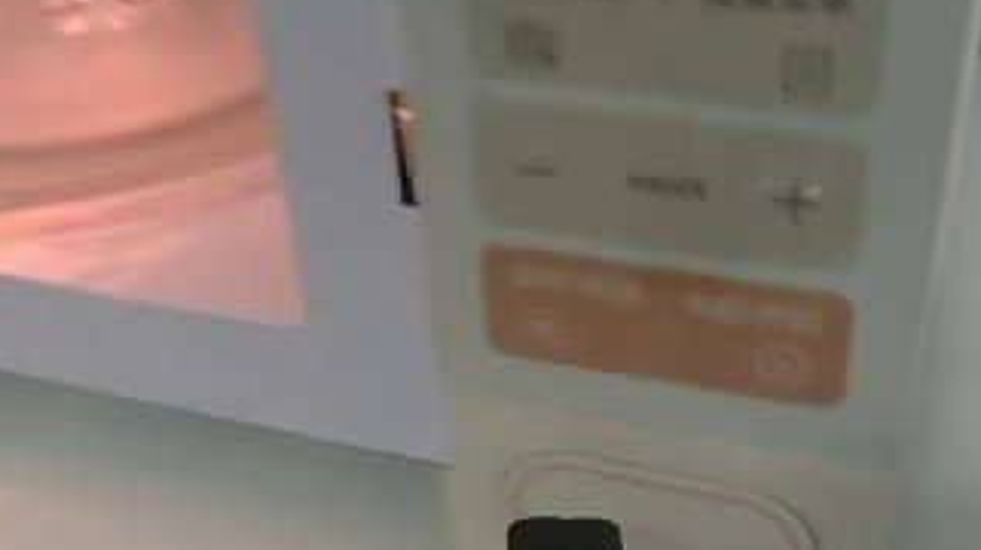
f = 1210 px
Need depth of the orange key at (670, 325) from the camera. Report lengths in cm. 19.1 cm
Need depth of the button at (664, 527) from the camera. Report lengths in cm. 21.4 cm
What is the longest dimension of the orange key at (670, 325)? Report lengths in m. 0.059 m
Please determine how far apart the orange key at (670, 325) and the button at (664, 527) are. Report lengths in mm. 46 mm
